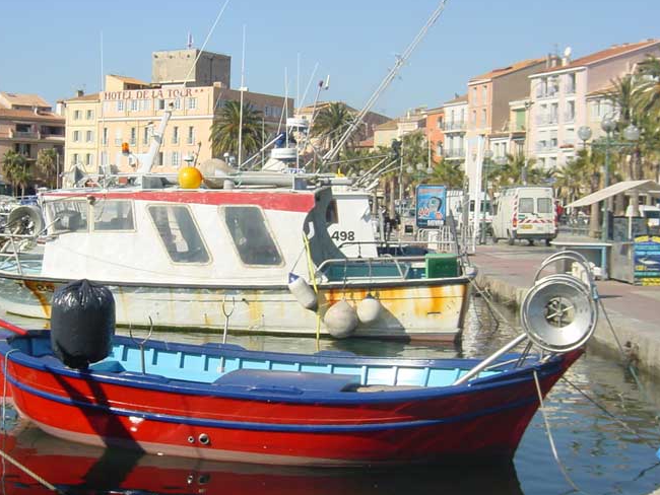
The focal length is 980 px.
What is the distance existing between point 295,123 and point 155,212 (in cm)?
595

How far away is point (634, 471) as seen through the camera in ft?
33.2

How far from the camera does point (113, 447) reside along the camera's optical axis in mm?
10128

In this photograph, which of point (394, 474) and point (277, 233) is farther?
point (277, 233)

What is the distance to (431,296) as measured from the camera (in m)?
16.3

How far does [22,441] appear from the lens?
34.8 feet

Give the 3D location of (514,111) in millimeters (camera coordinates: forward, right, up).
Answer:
(78365, 14666, 10884)

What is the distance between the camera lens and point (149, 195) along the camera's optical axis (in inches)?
648

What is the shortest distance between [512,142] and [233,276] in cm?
6478

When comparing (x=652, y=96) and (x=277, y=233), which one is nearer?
(x=277, y=233)

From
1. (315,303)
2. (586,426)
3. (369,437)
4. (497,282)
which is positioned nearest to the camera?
(369,437)

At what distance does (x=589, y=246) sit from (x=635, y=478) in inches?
536

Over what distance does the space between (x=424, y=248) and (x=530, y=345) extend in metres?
12.8

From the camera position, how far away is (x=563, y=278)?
8880 millimetres

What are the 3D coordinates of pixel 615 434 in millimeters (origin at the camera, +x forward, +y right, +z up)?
(11425, 3272, -2145)

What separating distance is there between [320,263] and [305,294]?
1309mm

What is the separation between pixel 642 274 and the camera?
71.6ft

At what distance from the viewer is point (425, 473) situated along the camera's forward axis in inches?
383

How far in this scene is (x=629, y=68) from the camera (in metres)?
70.1

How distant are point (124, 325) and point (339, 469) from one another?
7970 millimetres

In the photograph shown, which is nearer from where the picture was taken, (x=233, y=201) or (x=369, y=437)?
(x=369, y=437)

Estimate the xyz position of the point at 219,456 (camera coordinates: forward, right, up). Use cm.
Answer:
(977, -110, -209)

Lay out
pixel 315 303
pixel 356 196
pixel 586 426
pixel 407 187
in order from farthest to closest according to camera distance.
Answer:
pixel 407 187 > pixel 356 196 > pixel 315 303 > pixel 586 426
